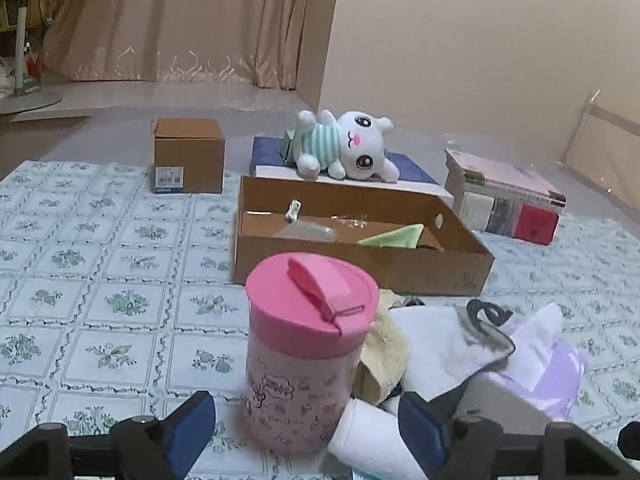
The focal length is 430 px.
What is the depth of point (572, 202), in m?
1.119
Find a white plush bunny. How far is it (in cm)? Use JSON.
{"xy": [346, 145], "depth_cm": 67.1}
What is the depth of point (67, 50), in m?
1.682
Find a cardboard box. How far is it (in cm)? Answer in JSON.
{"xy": [450, 263], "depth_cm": 51.9}
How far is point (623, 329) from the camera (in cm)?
54.4
